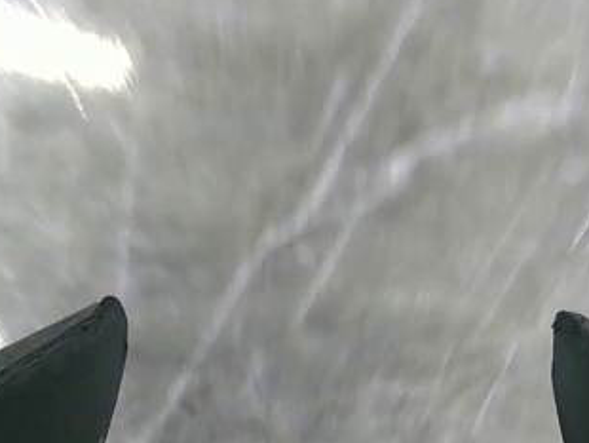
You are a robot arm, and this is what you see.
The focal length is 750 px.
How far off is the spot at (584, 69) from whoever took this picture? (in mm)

347 millimeters

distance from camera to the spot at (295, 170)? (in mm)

316 millimeters

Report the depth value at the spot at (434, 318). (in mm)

337 millimeters

